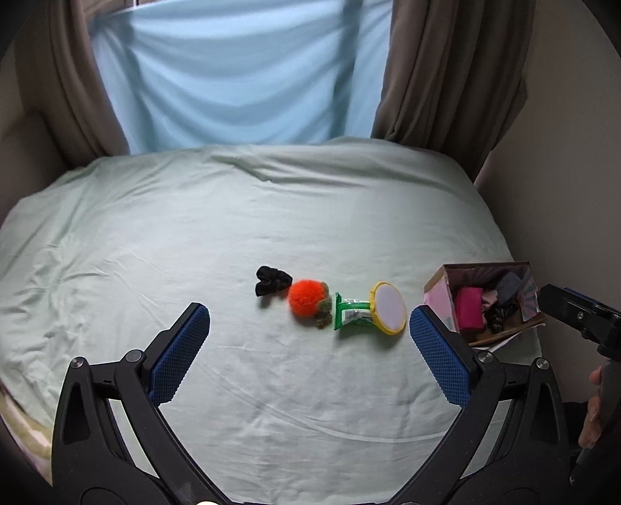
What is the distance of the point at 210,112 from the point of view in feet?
2.60

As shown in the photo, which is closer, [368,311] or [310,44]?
[368,311]

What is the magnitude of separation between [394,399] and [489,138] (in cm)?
94.3

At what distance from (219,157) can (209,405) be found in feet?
2.25

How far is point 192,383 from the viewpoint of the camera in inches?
13.26

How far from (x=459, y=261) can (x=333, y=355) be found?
0.40 metres

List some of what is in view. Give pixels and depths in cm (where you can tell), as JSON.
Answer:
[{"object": "cardboard box", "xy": [439, 281], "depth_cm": 41.8}, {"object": "fuzzy orange pompom", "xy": [307, 297], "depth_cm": 42.5}, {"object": "round yellow-rimmed mirror", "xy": [388, 313]}, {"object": "black scrunchie", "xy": [272, 281], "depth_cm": 45.5}, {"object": "crinkly green packet", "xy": [351, 316], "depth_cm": 40.9}]

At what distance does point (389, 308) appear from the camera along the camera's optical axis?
41.2 cm

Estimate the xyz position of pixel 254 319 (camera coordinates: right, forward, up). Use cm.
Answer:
(-10.3, 42.7, -14.6)

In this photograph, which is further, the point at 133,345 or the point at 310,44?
the point at 310,44

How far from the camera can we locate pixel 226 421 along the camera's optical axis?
303mm

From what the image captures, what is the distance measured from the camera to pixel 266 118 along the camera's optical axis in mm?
852

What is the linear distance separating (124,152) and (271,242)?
0.91m

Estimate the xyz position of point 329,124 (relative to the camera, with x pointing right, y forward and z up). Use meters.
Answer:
(0.083, 0.903, 0.489)

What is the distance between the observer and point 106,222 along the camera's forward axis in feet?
1.76

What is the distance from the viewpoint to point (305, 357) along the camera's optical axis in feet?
1.28

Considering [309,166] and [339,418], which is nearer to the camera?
[339,418]

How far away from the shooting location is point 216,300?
44.3cm
